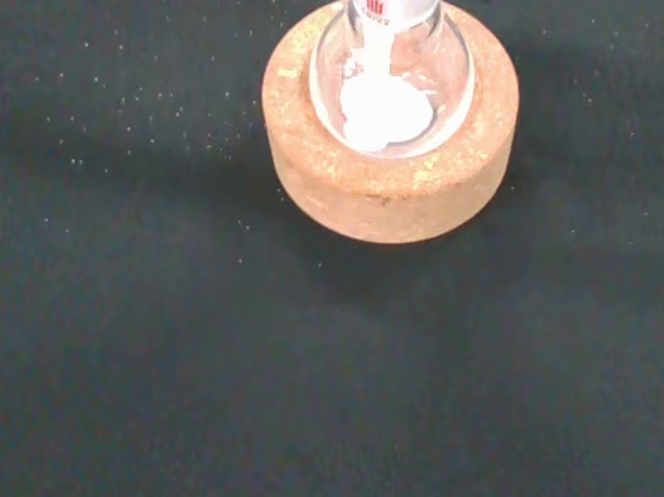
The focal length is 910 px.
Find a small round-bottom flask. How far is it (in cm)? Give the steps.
Location: (391, 63)
Edges: (320, 39), (473, 62)
Apparent span = sqrt((473 - 320)^2 + (62 - 39)^2) = 155 px
Physical span: about 4.6 cm
Depth = focal length * physical span / apparent span = 910 * 4.6 / 155 = 27.0 cm
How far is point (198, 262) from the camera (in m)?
0.282
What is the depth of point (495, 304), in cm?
27.9
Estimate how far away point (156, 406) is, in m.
0.259
